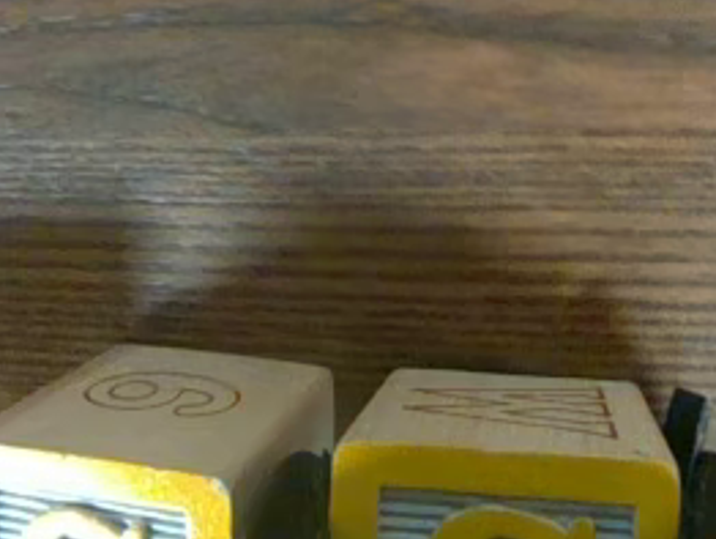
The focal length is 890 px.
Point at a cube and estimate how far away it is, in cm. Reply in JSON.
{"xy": [504, 474], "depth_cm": 7.6}
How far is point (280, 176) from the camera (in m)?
0.11
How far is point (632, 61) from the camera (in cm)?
10.1
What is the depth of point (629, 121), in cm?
10.2
